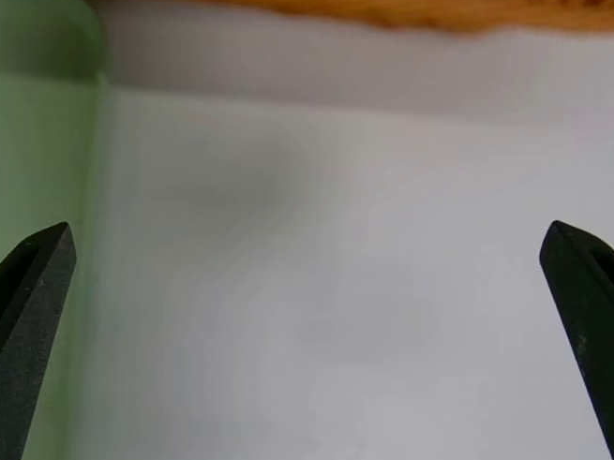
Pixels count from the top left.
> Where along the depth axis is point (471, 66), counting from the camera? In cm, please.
approx. 30.2 cm
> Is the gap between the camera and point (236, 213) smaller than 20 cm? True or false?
false
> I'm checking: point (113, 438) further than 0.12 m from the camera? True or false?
true
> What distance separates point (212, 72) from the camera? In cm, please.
approx. 28.6 cm
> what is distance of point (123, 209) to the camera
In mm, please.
approx. 273 mm
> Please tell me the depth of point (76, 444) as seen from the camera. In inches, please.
approx. 10.1 in
